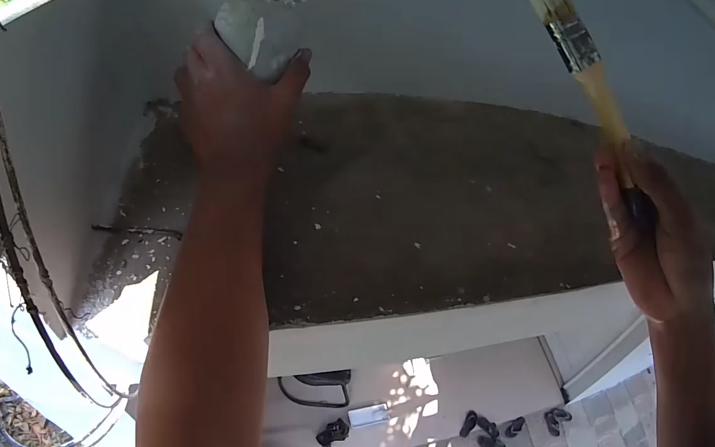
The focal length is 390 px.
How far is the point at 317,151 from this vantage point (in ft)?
1.505

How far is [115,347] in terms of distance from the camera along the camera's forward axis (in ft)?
0.804

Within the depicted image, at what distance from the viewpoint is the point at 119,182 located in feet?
1.213

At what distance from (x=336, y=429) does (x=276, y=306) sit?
2.756 m

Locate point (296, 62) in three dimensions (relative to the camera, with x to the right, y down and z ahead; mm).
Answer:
(-54, -157, 348)

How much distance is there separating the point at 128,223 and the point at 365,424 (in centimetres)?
291.1

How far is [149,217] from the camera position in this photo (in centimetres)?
34.4

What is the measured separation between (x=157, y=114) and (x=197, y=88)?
0.790 ft

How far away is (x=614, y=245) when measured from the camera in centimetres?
22.6

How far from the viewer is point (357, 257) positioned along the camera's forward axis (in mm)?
346

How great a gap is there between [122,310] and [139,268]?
0.045 meters

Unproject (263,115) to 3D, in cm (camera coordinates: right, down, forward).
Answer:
(-7.8, -9.4, 31.6)

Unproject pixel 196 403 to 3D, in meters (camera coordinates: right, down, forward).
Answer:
(-0.088, 0.099, 0.184)

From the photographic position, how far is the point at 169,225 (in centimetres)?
34.3

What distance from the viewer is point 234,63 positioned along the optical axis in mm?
307

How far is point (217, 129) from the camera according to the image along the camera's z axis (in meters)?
0.296
